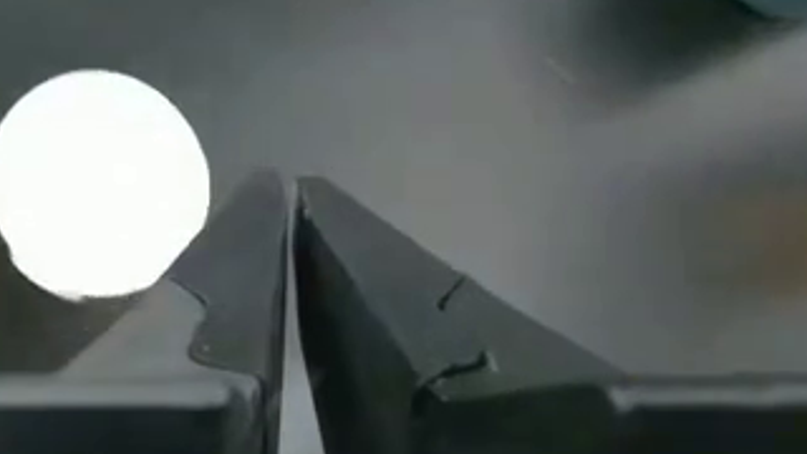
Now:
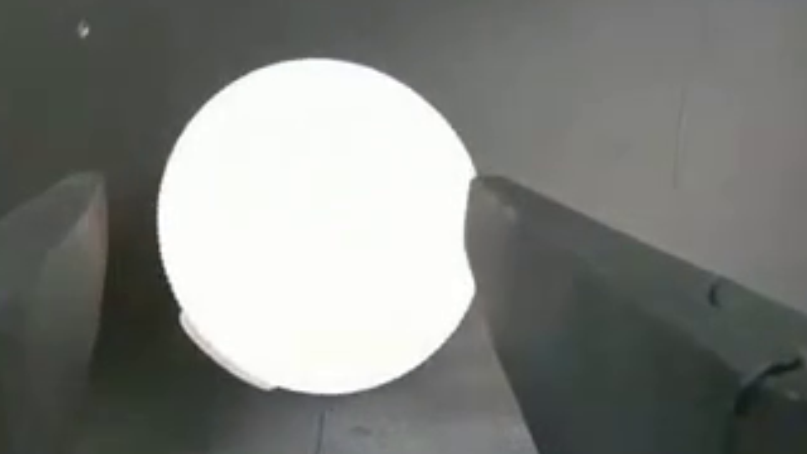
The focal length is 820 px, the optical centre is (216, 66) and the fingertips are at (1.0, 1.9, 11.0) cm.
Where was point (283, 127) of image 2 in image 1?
[72, 126]
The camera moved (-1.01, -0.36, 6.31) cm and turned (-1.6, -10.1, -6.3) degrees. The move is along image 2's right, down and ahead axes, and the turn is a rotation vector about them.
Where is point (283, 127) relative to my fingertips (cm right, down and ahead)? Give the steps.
Same point in image 1: (72, 126)
Lens distortion: small
Corrected for the turn = (72, 126) rotated by (1.6, 10.1, 6.3) degrees = (213, 94)
Disparity in x = 213 - 283 = -70 px
Pixels from centre = 213 - 216 = -3 px
Depth = (focal length × move right - pixels from centre × move ahead) / disparity = (820 × (-1.01) - (-3) × 6.31) / (-70) = (-828.2 - (-18.93)) / (-70) = -809.27 / (-70) = 11.6 cm
Right of the camera = (x - centre x) × depth / focal length = (283 - 216) × 11.6 / 820 = 0.9 cm
Down from the camera = (y - centre y) × depth / focal length = (127 - 66) × 11.6 / 820 = 0.9 cm
From the fingertips = (right, down, depth) - fingertips = (0.9, 0.9, 11.6) - (1.0, 1.9, 11.0) = (-0.1, -1.0, 0.6) cm
Between the fingers? maybe
